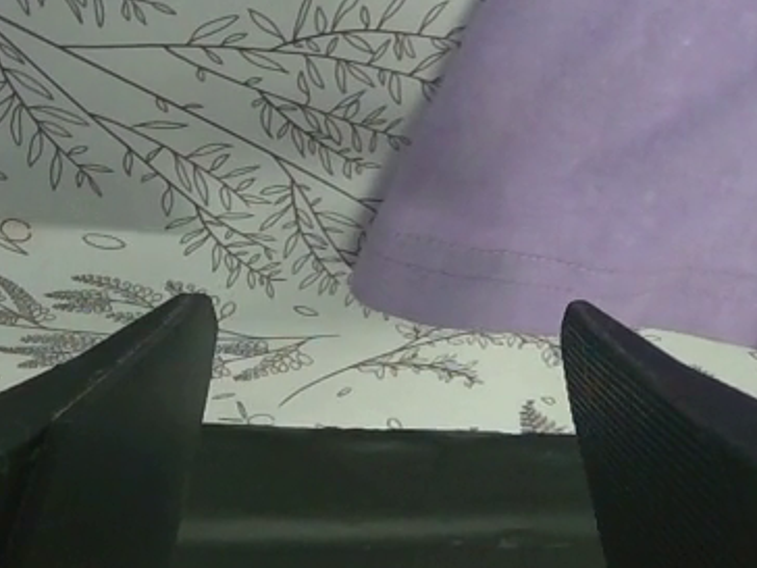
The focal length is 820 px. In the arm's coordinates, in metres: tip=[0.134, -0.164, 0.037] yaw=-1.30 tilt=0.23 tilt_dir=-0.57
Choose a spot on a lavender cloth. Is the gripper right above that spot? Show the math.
Lavender cloth: pixel (751, 102)
Going straight down, the gripper lands at: (358, 222)
Gap right in the picture ≈ 0.079 m
Gap up in the picture ≈ 0.023 m
Picture right, in the arm's axes = (cos(yaw), sin(yaw)) = (cos(-1.30), sin(-1.30)) = (0.267, -0.964)
Picture up, in the arm's axes = (-sin(yaw), cos(yaw)) = (0.964, 0.267)
Move = gap right × picture right + gap up × picture up = 0.079 × (0.267, -0.964) + 0.023 × (0.964, 0.267) = (0.043, -0.070) m
New position = tip + move = (0.134, -0.164) + (0.043, -0.070) = (0.177, -0.234) m
Length of the move = √(0.043² + (-0.070)²) = 0.082 m
Lined up (within 0.02 m)? 0.082 ≥ 0.02, so no
